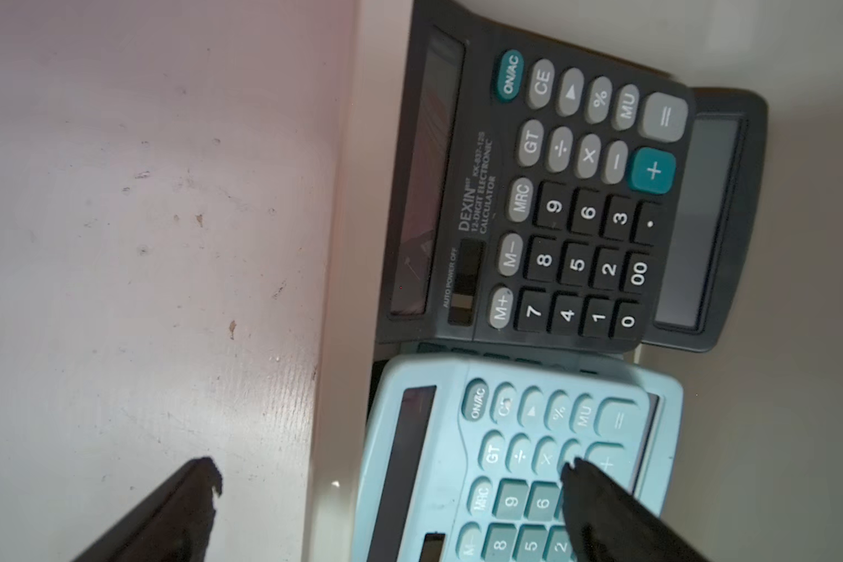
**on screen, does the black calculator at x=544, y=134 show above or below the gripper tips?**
In the picture, the black calculator at x=544, y=134 is above the gripper tips.

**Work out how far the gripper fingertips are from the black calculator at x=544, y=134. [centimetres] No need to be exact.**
My estimate: 14 centimetres.

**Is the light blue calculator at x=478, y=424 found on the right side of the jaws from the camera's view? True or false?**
true

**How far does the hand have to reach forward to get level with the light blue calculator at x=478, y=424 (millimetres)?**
Something like 53 millimetres.

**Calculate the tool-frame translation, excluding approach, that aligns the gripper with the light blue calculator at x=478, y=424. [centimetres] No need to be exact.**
Move 4 centimetres right and 4 centimetres down.

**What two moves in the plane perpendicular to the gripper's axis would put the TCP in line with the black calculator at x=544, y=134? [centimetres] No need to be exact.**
It's 7 centimetres right and 7 centimetres up in the gripper's frame.

